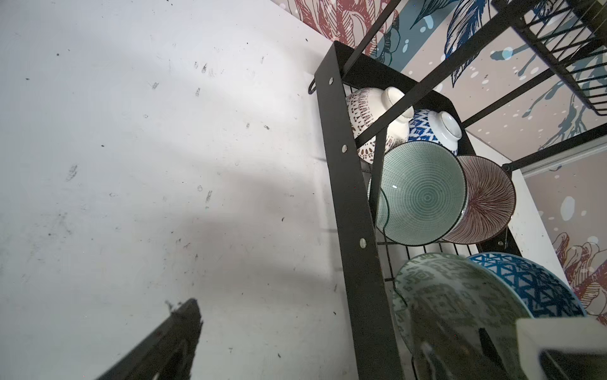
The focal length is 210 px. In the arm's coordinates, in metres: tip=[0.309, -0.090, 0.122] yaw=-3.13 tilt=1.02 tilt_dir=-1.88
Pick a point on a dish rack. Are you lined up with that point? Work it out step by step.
Dish rack: at (367, 279)
Going straight down, the gripper lands at: (240, 307)
Gap right in the image ≈ 0.093 m
Gap up in the image ≈ 0.019 m
Image right, in the arm's axes = (cos(yaw), sin(yaw)) = (cos(-3.13), sin(-3.13)) = (-1.000, -0.012)
Image up, in the arm's axes = (-sin(yaw), cos(yaw)) = (0.012, -1.000)
Move = gap right × image right + gap up × image up = 0.093 × (-1.000, -0.012) + 0.019 × (0.012, -1.000) = (-0.093, -0.020) m
Target = tip + move = (0.309, -0.090) + (-0.093, -0.020) = (0.216, -0.110) m
Distance to move = √((-0.093)² + (-0.020)²) = 0.095 m
Lined up (within 0.02 m)? 0.095 ≥ 0.02, so no
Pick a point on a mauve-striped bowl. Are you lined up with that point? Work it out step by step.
Mauve-striped bowl: at (492, 195)
Going straight down, the gripper lands at: (240, 307)
Gap right in the image ≈ 0.307 m
Gap up in the image ≈ 0.122 m
Image right, in the arm's axes = (cos(yaw), sin(yaw)) = (cos(-3.13), sin(-3.13)) = (-1.000, -0.012)
Image up, in the arm's axes = (-sin(yaw), cos(yaw)) = (0.012, -1.000)
Move = gap right × image right + gap up × image up = 0.307 × (-1.000, -0.012) + 0.122 × (0.012, -1.000) = (-0.306, -0.126) m
Target = tip + move = (0.309, -0.090) + (-0.306, -0.126) = (0.003, -0.216) m
Distance to move = √((-0.306)² + (-0.126)²) = 0.331 m
Lined up (within 0.02 m)? 0.331 ≥ 0.02, so no
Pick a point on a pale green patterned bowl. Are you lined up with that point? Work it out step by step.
Pale green patterned bowl: at (422, 177)
Going straight down, the gripper lands at: (240, 307)
Gap right in the image ≈ 0.182 m
Gap up in the image ≈ 0.126 m
Image right, in the arm's axes = (cos(yaw), sin(yaw)) = (cos(-3.13), sin(-3.13)) = (-1.000, -0.012)
Image up, in the arm's axes = (-sin(yaw), cos(yaw)) = (0.012, -1.000)
Move = gap right × image right + gap up × image up = 0.182 × (-1.000, -0.012) + 0.126 × (0.012, -1.000) = (-0.180, -0.128) m
Target = tip + move = (0.309, -0.090) + (-0.180, -0.128) = (0.129, -0.218) m
Distance to move = √((-0.180)² + (-0.128)²) = 0.221 m
Lined up (within 0.02 m)? 0.221 ≥ 0.02, so no
